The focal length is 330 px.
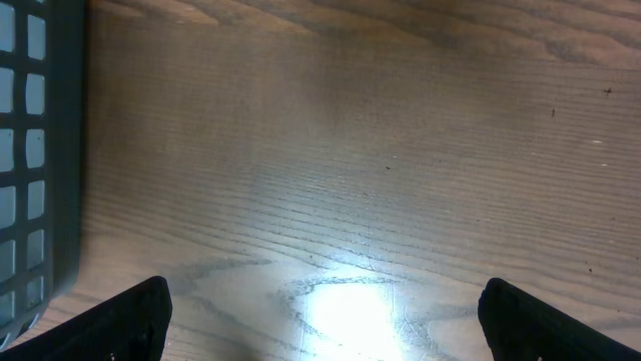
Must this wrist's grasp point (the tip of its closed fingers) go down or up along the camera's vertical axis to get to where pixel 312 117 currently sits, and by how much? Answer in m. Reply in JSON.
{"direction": "up", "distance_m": 0.083}

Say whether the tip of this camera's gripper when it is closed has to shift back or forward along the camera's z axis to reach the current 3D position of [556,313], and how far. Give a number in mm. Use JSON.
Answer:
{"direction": "back", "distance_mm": 24}

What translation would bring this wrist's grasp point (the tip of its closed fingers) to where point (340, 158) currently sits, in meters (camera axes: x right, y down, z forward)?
(0.015, -0.051, 0.159)

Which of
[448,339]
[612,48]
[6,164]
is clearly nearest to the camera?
[6,164]

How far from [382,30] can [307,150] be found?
0.342ft

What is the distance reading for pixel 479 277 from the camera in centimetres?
25.7

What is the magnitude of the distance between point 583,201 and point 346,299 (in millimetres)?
197

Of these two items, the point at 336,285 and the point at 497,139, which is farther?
the point at 336,285

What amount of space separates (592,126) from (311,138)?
0.672ft

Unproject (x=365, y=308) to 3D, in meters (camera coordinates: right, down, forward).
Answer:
(0.035, 0.106, 0.271)

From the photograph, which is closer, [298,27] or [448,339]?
[298,27]

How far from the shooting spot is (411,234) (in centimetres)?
25.7

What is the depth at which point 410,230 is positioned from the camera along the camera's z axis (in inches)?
10.12

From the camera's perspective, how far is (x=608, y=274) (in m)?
0.247

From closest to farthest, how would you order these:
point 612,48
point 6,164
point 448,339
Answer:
point 6,164, point 612,48, point 448,339

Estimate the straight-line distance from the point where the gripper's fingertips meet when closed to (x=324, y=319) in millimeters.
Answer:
199

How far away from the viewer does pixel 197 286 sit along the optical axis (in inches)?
11.11

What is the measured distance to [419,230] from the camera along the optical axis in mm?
256

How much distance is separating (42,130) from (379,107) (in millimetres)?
239

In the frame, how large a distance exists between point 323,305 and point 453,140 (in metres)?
0.169

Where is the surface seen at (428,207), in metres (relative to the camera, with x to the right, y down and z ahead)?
(0.082, 0.020, 0.253)

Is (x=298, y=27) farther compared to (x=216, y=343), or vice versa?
(x=216, y=343)

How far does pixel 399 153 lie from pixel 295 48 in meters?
0.112

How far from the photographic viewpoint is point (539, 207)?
24.5 cm

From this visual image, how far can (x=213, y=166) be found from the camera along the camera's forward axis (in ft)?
0.868

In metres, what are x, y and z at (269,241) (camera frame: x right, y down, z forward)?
(-0.044, 0.050, 0.270)

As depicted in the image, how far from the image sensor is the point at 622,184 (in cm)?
23.7
